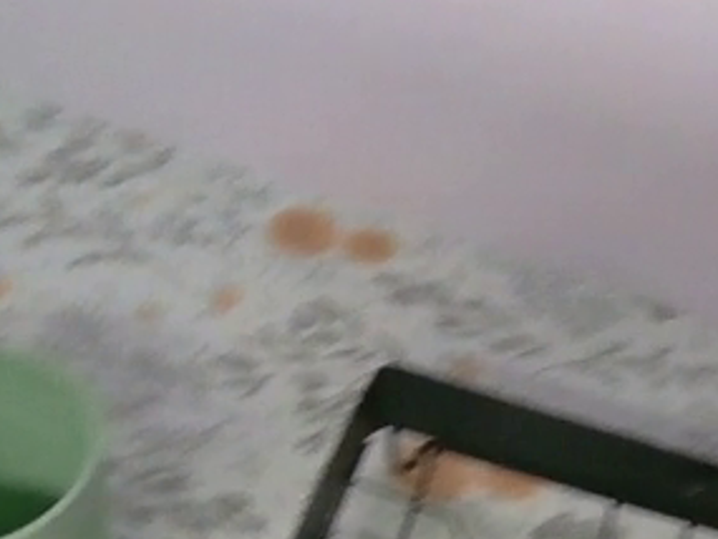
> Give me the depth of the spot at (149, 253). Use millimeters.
643mm
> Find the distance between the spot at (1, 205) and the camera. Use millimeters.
667mm
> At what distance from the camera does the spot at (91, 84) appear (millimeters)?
703mm
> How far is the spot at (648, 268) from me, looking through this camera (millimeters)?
613mm
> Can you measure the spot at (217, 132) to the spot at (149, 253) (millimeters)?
90mm
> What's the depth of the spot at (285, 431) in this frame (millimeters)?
560mm
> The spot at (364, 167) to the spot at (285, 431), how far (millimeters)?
174mm
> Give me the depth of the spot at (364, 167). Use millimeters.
653mm
